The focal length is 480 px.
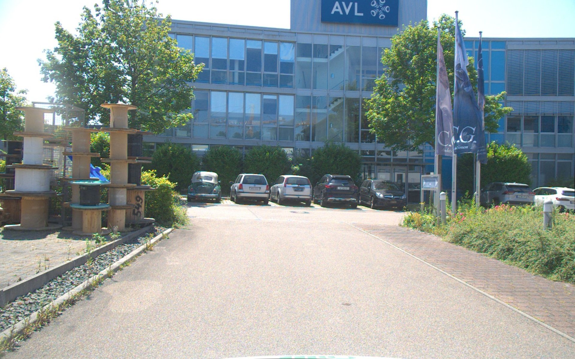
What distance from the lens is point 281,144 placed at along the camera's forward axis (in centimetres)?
3437

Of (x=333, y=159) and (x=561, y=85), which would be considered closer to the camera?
(x=333, y=159)

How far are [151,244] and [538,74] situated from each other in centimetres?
3428

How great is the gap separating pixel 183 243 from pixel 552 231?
24.3 ft

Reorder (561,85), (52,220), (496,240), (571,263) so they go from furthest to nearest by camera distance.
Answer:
(561,85) > (52,220) > (496,240) > (571,263)

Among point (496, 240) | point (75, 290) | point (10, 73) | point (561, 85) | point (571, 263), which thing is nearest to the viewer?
point (75, 290)

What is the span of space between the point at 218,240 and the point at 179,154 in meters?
19.1

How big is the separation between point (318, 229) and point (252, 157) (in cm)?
1664

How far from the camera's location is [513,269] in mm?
8484

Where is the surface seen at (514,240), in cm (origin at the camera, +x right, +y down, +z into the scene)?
(442, 122, 964)

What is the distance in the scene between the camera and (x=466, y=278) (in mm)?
7503

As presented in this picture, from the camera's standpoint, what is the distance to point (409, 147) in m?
30.1

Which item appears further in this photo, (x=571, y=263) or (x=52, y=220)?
(x=52, y=220)

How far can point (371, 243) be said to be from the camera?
11.3 metres

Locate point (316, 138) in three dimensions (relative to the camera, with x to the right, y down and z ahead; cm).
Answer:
(181, -274, 3694)

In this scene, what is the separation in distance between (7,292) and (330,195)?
20.0 metres

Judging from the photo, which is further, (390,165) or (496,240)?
(390,165)

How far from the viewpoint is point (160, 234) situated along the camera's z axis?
37.6 ft

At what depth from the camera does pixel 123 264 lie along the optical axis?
7893 millimetres

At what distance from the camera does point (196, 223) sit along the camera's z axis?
14506 mm

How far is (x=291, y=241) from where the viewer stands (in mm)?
11278

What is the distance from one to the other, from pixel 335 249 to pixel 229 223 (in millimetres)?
5423

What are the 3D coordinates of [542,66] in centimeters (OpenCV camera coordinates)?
(1833, -768, 3546)
